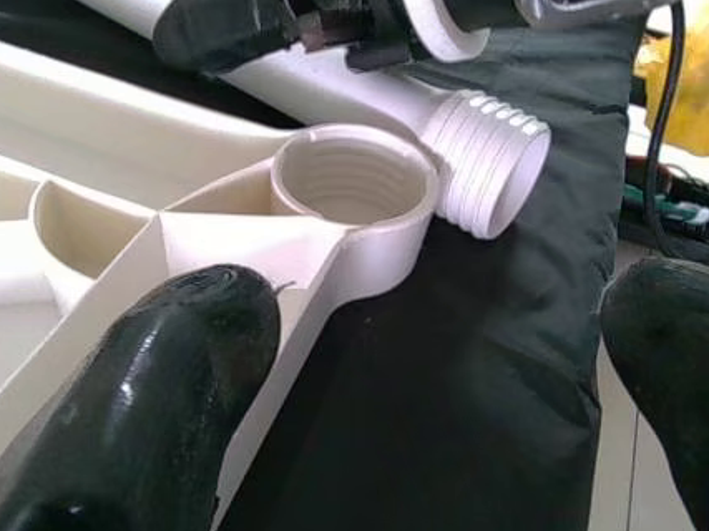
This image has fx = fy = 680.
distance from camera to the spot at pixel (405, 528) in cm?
21.0
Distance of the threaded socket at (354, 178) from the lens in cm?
27.1
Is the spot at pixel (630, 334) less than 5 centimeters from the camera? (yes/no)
No
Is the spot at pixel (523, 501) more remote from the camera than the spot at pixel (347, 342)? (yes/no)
No
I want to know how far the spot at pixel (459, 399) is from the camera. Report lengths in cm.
24.4
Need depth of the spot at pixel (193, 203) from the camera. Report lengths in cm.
23.6
